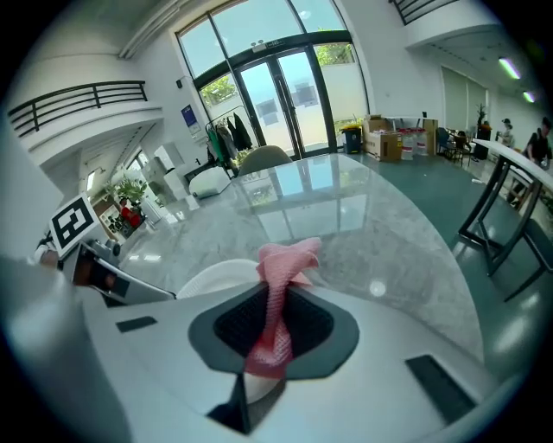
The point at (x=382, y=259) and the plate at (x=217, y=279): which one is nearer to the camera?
the point at (x=382, y=259)
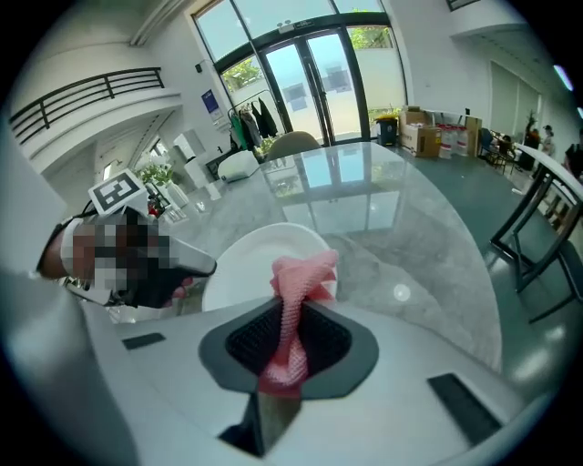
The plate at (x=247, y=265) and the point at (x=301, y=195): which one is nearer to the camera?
the plate at (x=247, y=265)
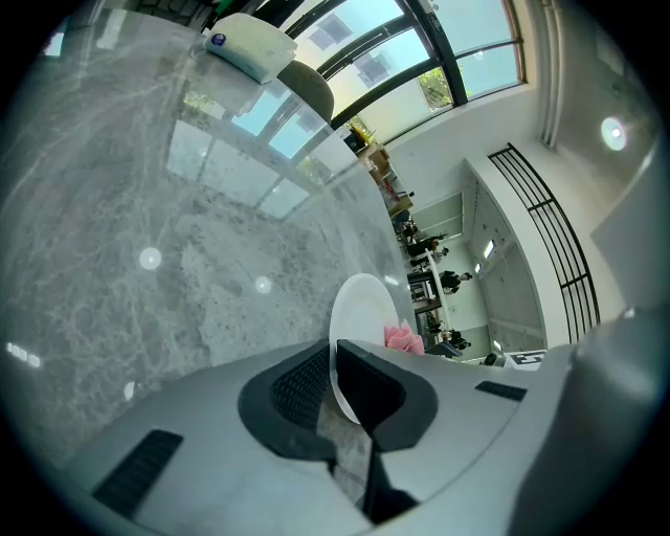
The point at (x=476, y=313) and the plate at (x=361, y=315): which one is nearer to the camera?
the plate at (x=361, y=315)
